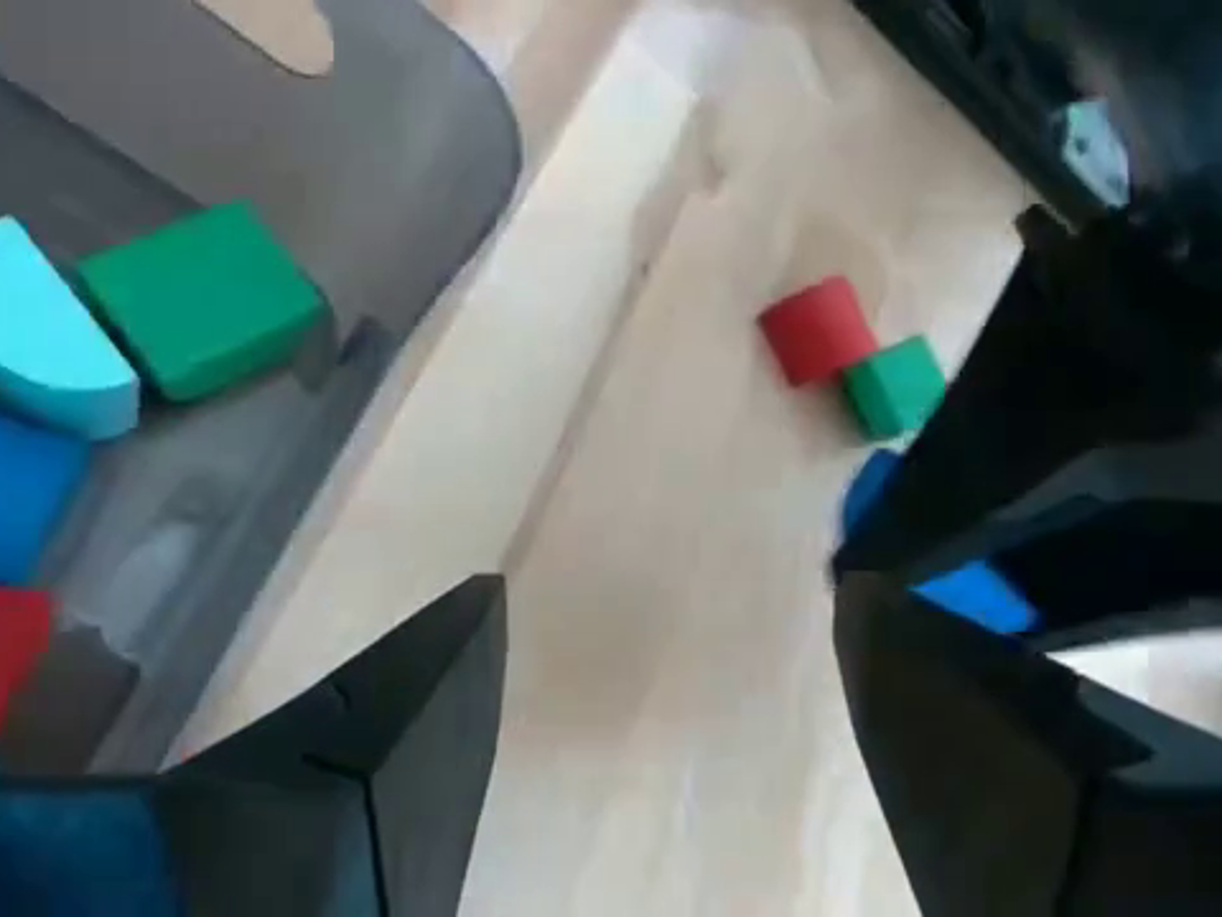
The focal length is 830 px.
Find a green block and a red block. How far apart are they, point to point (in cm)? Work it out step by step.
Green block: at (207, 301), depth ~ 16.4 cm
Red block: at (818, 332), depth ~ 27.4 cm
Difference in the image plane ~ 15.3 cm
Depth difference = 27.4 - 16.4 = 11.0 cm
Total distance = sqrt(difference in the image plane**2 + depth difference**2) = sqrt(15.3**2 + 11.0**2) = 18.8 cm
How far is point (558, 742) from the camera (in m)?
0.20
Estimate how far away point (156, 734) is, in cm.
16.0
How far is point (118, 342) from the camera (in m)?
0.15
